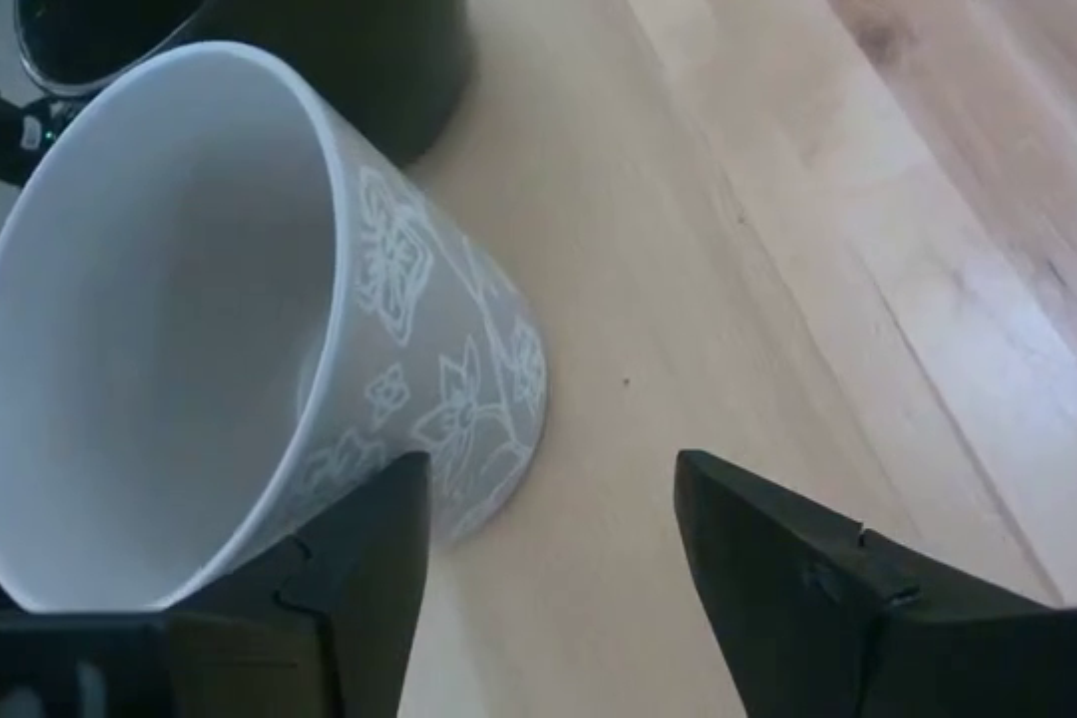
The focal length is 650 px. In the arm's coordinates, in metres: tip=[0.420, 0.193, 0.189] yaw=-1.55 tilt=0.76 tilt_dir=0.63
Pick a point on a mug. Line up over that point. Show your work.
Mug: at (252, 328)
Where the gripper would land: (639, 487)
Gap right in the image: about -0.087 m
Gap up in the image: about 0.041 m
Image right, in the arm's axes = (cos(yaw), sin(yaw)) = (cos(-1.55), sin(-1.55)) = (0.021, -1.000)
Image up, in the arm's axes = (-sin(yaw), cos(yaw)) = (1.000, 0.021)
Move = gap right * image right + gap up * image up = -0.087 * (0.021, -1.000) + 0.041 * (1.000, 0.021) = (0.039, 0.088) m
New position = tip + move = (0.420, 0.193) + (0.039, 0.088) = (0.459, 0.281) m
Length of the move = sqrt(0.039^2 + 0.088^2) = 0.096 m
Lined up already (within 0.02 m)? 0.096 >= 0.02, so no
